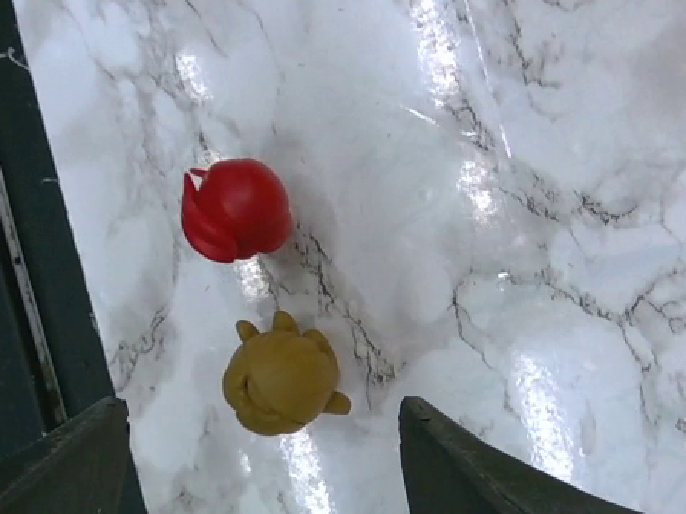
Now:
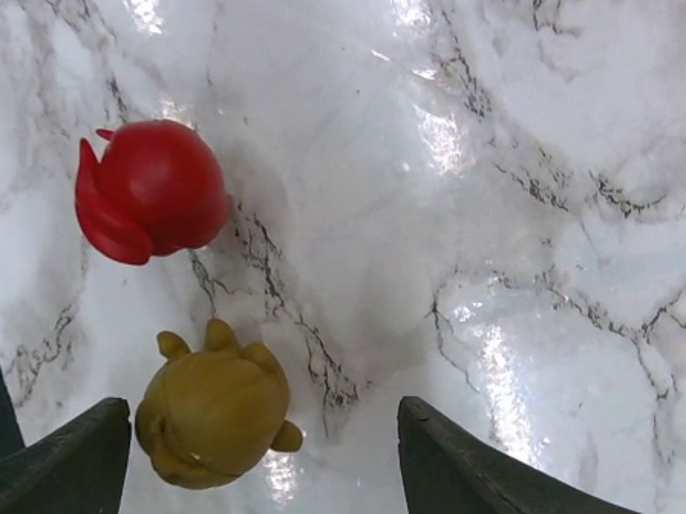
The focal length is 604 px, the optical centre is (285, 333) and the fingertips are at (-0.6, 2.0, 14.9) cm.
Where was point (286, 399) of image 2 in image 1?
[336, 375]
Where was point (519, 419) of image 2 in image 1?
[527, 391]
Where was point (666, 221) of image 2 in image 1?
[638, 226]
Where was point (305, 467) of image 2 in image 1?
[352, 434]
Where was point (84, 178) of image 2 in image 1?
[188, 200]
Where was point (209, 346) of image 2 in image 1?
[276, 329]
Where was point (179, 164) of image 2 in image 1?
[258, 189]
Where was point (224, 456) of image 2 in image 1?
[291, 406]
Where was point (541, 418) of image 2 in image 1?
[545, 390]
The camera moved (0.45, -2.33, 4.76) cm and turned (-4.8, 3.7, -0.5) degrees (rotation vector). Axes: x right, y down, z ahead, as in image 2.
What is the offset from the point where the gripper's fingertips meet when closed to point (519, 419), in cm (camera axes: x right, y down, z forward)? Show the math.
Match in image 1: (527, 391)
Lens distortion: small
Corrected for the turn = (527, 391) rotated by (4.8, -3.7, 0.5) degrees = (482, 341)
Shift in y = 341 - 419 = -78 px
Pixels from centre = 341 - 333 = 8 px
Depth = (focal length * move down - pixels from centre * move ahead) / shift = (604 * (-2.33) - 8 * 4.76) / (-78) = (-1407.32 - 38.08) / (-78) = -1445.4 / (-78) = 18.5 cm
Right of the camera = (x - centre x) * depth / focal length = (519 - 285) * 18.5 / 604 = 7.2 cm
Down from the camera = (y - centre y) * depth / focal length = (419 - 333) * 18.5 / 604 = 2.6 cm
From the fingertips = (right, down, depth) - fingertips = (7.2, 2.6, 18.5) - (-0.6, 2.0, 14.9) = (7.8, 0.6, 3.6) cm
Between the fingers? no
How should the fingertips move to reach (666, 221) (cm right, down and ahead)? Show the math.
Match in image 1: (638, 226)
Lens distortion: small
Corrected for the turn = (638, 226) rotated by (4.8, -3.7, 0.5) degrees = (594, 180)
Shift in x = 594 - 666 = -72 px
Pixels from centre = 594 - 285 = 309 px
Depth = (focal length * move right - pixels from centre * move ahead) / shift = (604 * 0.45 - 309 * 4.76) / (-72) = (271.8 - 1470.84) / (-72) = -1199.04 / (-72) = 16.7 cm
Right of the camera: about 10.7 cm
Down from the camera: about -3.2 cm
From the fingertips = (right, down, depth) - fingertips = (10.7, -3.2, 16.7) - (-0.6, 2.0, 14.9) = (11.3, -5.2, 1.8) cm
Between the fingers? no
